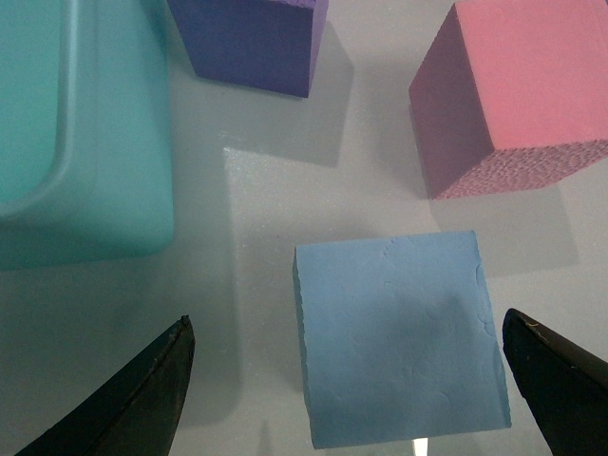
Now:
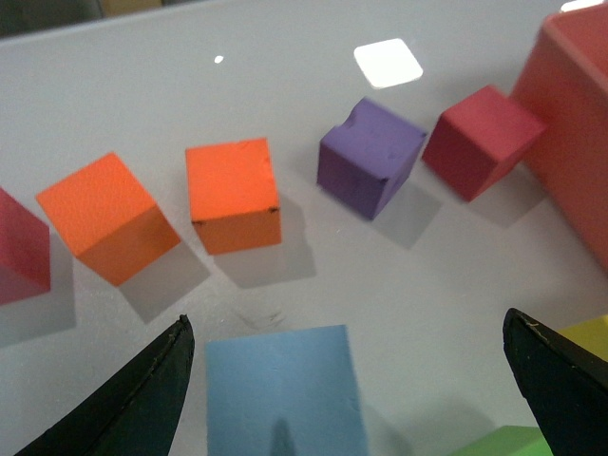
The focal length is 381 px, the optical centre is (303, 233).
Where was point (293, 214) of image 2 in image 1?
out of view
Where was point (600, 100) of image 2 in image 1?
out of view
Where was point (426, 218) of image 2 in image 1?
out of view
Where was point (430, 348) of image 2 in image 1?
out of view
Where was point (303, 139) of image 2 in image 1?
out of view
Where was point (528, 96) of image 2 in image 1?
out of view
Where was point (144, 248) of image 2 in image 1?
out of view
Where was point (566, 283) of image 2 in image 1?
out of view
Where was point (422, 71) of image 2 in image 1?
out of view
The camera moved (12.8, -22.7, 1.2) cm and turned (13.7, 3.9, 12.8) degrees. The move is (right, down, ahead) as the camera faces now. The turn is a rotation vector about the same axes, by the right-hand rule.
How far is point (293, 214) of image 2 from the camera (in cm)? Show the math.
Match in image 1: out of view, so can't triangulate
Depth by eye ≈ 31.7 cm
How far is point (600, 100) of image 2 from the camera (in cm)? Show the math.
Match in image 1: out of view, so can't triangulate
Depth by eye ≈ 25.7 cm
